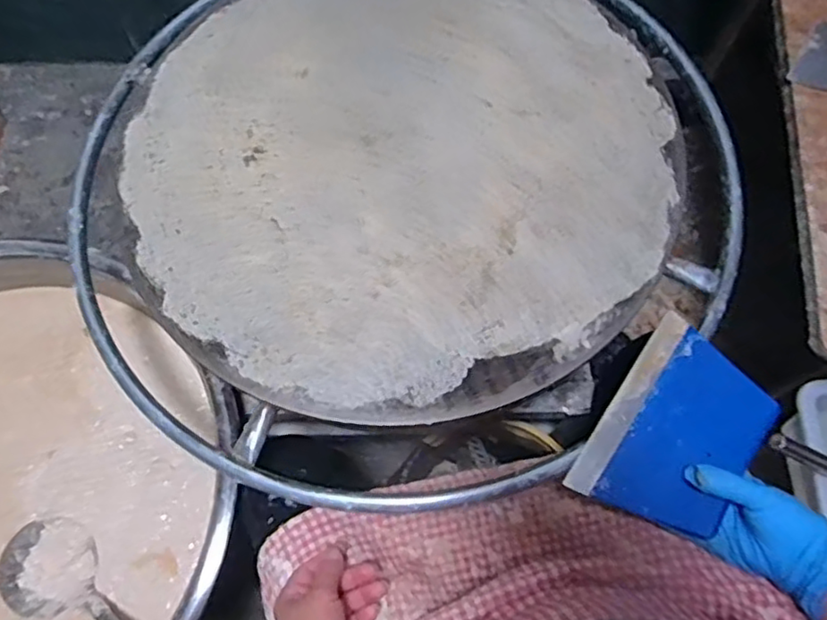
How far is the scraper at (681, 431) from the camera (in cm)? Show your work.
Edges: (686, 321), (582, 495)
Physical span: about 17.9 cm
Apparent span = sqrt((686 - 582)^2 + (495 - 321)^2) = 203 px
Focal length: about 640 px
Distance from the camera = focal length * physical span / apparent span = 640 * 17.9 / 203 = 56.4 cm
